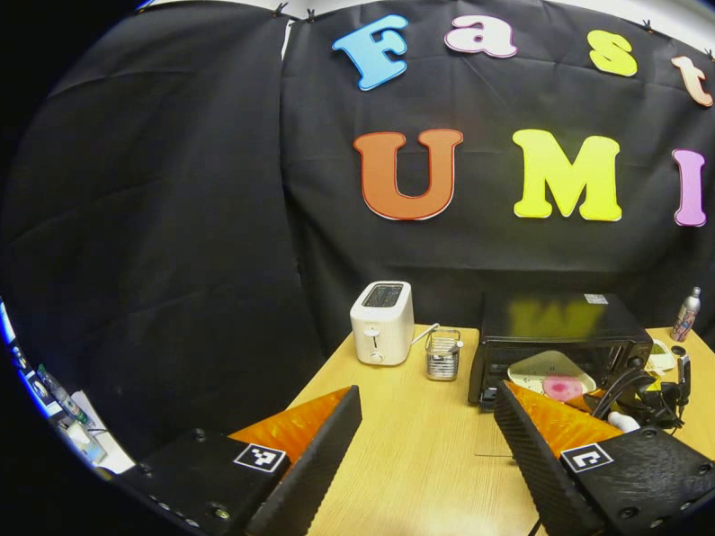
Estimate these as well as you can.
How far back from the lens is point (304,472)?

2.8 in.

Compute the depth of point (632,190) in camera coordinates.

19.6 in.

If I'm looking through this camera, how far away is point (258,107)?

25.7 in.

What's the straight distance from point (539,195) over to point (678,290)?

24.6 in.

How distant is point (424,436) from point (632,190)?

35.0 in.

